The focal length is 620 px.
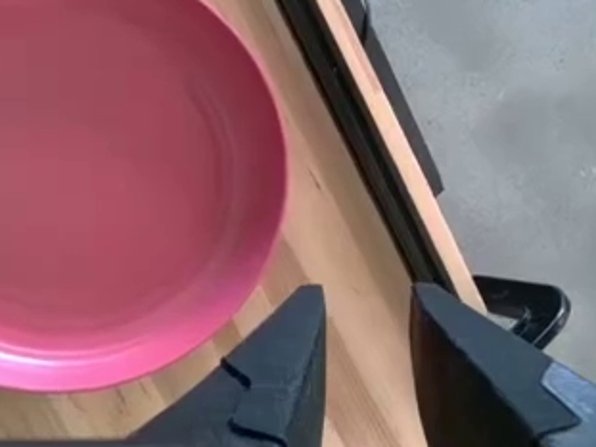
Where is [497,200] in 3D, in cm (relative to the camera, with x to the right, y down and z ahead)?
(46.9, -5.5, 144.7)

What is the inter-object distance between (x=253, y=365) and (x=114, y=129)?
1.112ft

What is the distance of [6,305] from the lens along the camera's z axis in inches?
14.40

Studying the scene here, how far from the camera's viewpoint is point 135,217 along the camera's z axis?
388 millimetres

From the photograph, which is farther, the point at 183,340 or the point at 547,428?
the point at 183,340

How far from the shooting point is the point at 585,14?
1.529 m

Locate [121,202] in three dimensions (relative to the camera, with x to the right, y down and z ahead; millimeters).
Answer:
(-109, -13, 386)

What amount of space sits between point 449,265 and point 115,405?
240 millimetres

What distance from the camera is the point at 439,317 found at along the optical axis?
0.296 feet

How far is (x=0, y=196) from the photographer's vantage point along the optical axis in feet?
1.206

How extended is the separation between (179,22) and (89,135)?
89mm

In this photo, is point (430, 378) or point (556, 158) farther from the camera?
point (556, 158)

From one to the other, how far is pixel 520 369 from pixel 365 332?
366mm

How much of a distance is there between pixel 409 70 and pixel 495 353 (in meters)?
1.381

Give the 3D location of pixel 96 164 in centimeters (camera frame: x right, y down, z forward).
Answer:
(-12.3, -3.7, 38.3)

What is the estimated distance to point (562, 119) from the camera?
150.1 centimetres

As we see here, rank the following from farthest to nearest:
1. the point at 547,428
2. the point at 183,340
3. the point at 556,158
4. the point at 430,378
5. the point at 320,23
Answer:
the point at 556,158
the point at 320,23
the point at 183,340
the point at 430,378
the point at 547,428

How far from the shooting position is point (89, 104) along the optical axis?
382mm

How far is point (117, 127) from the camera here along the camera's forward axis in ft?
1.267

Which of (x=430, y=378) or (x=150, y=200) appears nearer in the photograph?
(x=430, y=378)

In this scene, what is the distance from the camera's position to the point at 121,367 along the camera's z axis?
36.0 centimetres

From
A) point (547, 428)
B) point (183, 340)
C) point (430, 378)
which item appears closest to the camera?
point (547, 428)

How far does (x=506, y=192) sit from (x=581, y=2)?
1.765 feet
